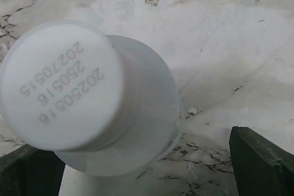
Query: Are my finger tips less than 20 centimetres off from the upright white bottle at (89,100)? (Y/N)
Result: Y
